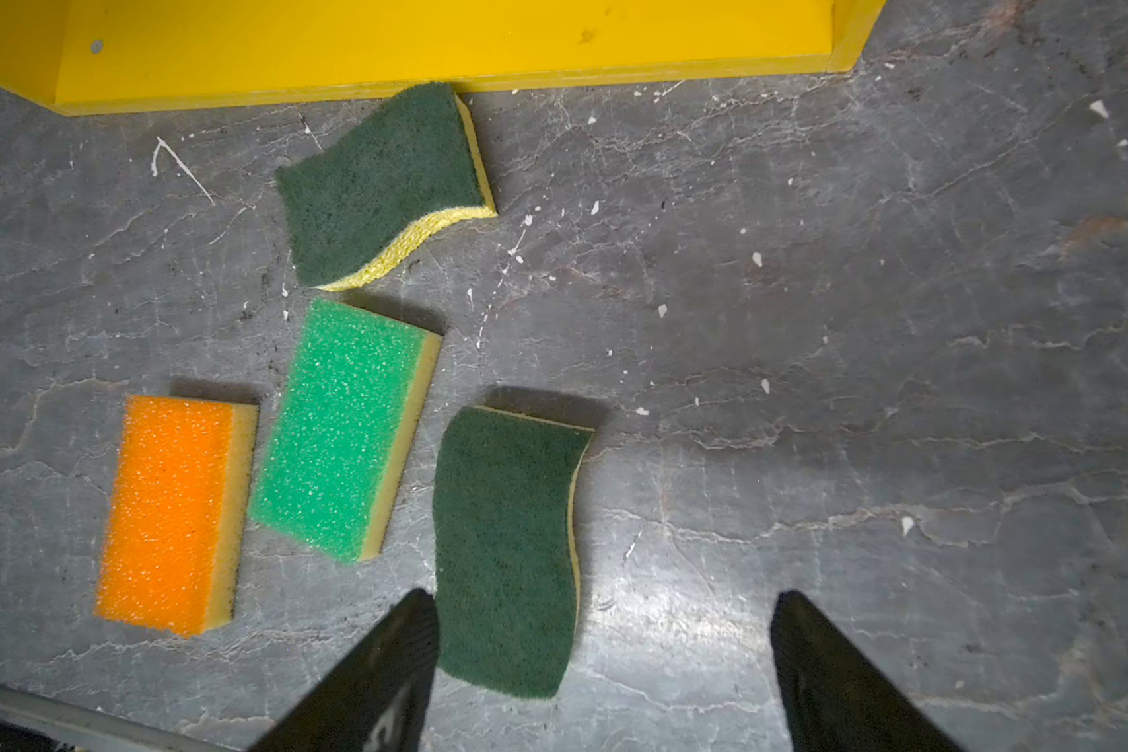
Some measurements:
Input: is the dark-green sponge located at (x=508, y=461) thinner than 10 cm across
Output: Yes
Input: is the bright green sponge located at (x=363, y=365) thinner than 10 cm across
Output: Yes
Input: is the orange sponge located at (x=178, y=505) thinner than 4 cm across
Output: No
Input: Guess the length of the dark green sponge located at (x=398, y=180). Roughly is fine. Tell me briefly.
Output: Around 11 cm long.
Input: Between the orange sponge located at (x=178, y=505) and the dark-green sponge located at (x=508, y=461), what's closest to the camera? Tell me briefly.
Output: The dark-green sponge is closer.
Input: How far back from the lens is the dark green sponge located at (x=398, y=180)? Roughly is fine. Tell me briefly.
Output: 23 cm, roughly.
